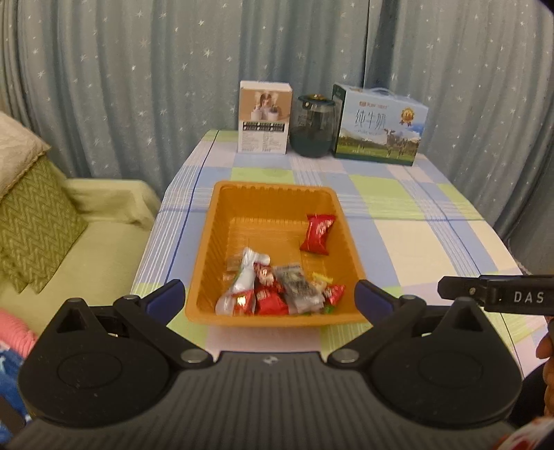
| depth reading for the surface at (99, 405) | 0.035 m |
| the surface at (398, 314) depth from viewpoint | 0.078 m |
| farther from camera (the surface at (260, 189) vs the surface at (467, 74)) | the surface at (467, 74) |
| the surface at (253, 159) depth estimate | 0.659 m |
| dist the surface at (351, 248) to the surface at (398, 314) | 0.279 m |
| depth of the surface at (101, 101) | 0.775 m |
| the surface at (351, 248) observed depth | 0.349 m |
